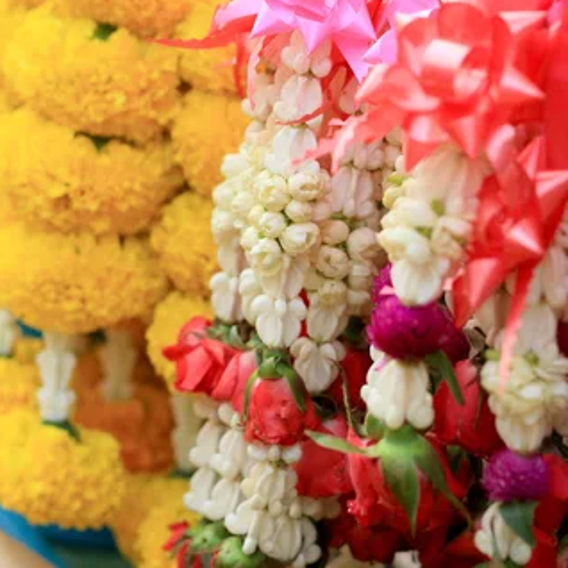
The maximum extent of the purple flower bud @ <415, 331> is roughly 2.9 centimeters.
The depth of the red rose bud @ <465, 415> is 61.9 centimeters.
